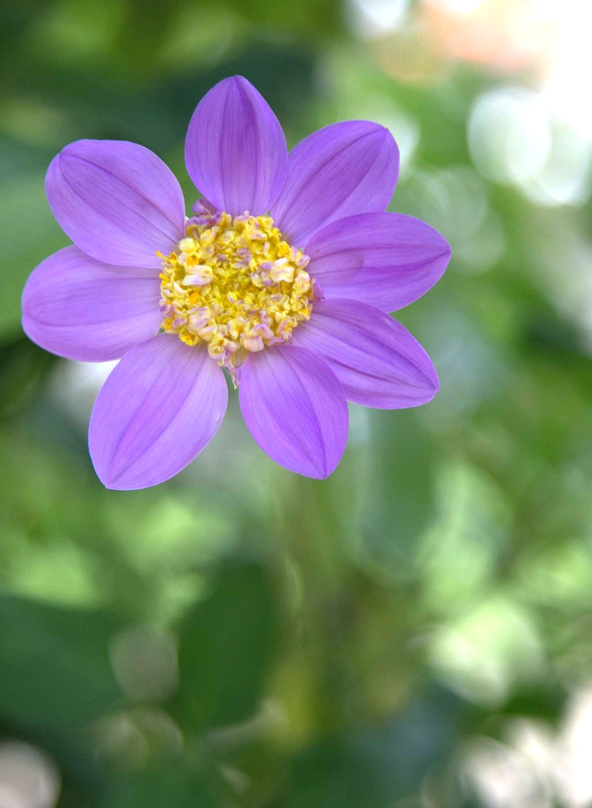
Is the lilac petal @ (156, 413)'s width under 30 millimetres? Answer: Yep
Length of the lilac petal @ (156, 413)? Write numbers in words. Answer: Twenty-seven millimetres
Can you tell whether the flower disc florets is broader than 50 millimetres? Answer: Nope
